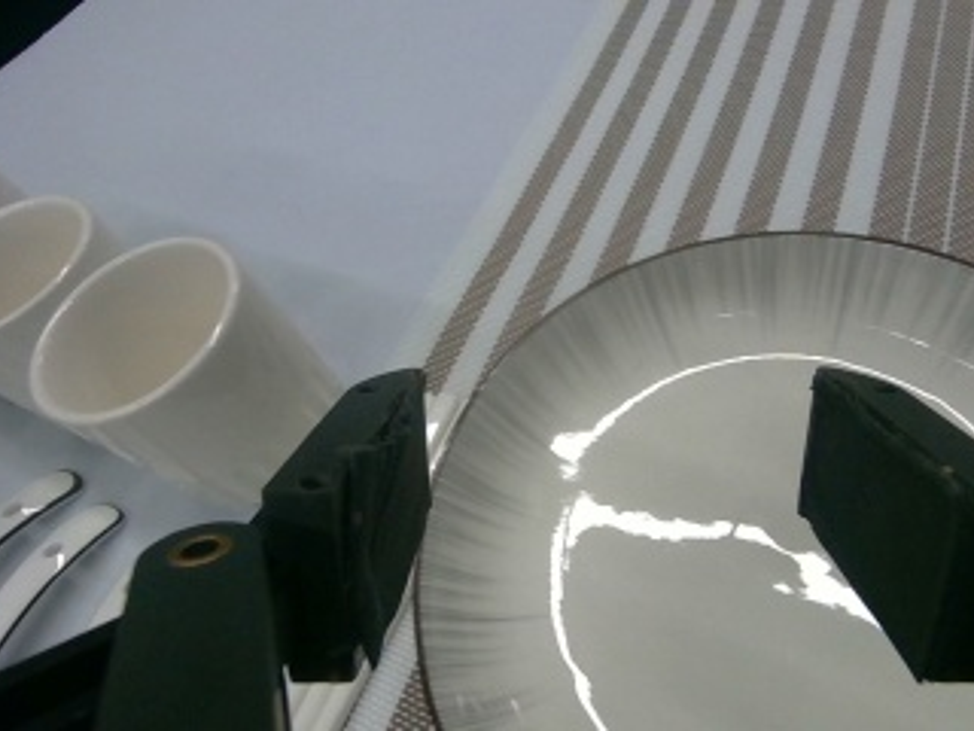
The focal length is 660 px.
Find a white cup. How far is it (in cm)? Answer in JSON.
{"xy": [159, 312], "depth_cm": 21.0}
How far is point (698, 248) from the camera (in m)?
0.201
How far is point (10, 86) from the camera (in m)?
0.441
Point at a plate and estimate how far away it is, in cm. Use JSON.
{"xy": [640, 601], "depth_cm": 18.0}
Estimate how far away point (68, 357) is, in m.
0.189
